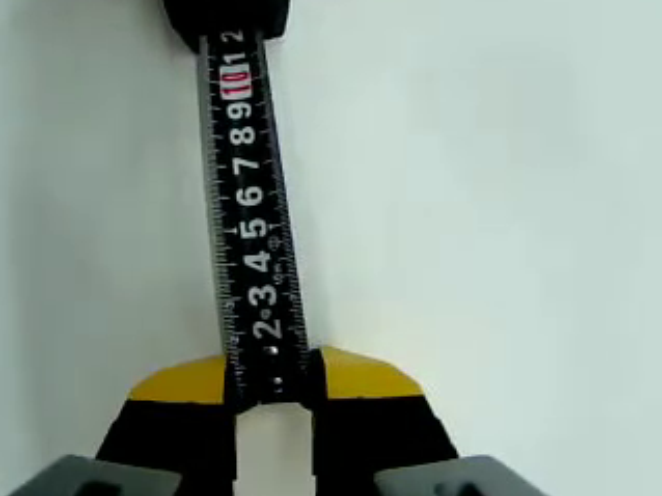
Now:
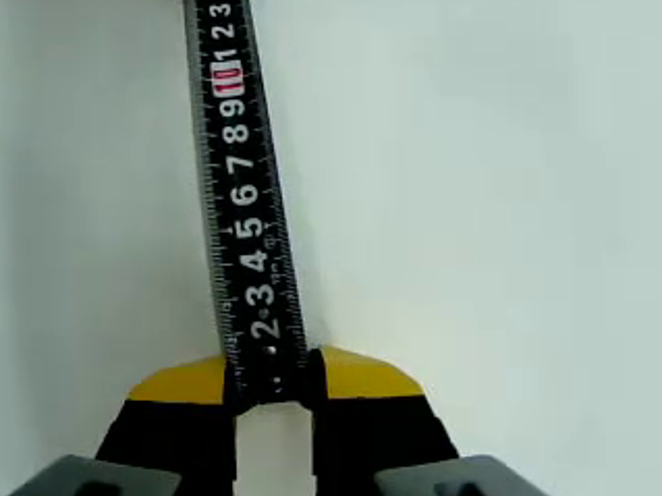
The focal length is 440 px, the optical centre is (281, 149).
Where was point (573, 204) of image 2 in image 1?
[592, 283]
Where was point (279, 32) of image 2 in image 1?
[297, 97]
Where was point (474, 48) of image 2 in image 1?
[502, 118]
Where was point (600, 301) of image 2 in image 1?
[609, 378]
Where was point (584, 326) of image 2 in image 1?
[591, 403]
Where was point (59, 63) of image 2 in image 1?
[63, 118]
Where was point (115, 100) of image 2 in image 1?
[122, 165]
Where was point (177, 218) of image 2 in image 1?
[188, 297]
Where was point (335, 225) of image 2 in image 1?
[351, 310]
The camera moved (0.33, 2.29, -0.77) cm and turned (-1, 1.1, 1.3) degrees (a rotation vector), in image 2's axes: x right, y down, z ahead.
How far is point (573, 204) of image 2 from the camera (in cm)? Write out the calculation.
Match in image 1: (592, 283)
Lens distortion: too large to triangulate
Depth ≈ 13.2 cm
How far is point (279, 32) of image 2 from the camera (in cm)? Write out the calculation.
Match in image 1: (297, 97)
Lens distortion: small
With the camera's turn undone = (297, 97) rotated by (1, -1.1, -1.3) degrees = (287, 89)
Disparity in y = 89 - 32 = 57 px
Pixels from centre = 89 - 149 = -60 px
Depth = (focal length × move down - pixels from centre × move ahead) / disparity = (440 × 2.29 - (-60) × (-0.77)) / 57 = (1007.6 - 46.2) / 57 = 961.4 / 57 = 16.9 cm
